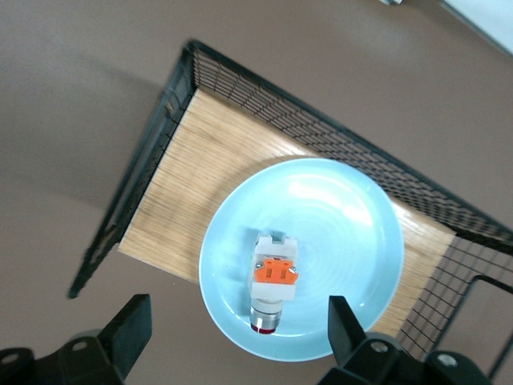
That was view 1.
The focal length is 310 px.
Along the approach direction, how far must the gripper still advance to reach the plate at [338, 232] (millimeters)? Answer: 122
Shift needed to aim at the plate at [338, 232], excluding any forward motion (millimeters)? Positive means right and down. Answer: [82, -18]
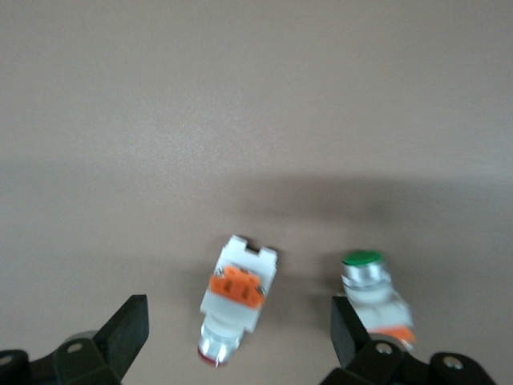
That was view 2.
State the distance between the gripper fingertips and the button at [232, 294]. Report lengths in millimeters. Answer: 37
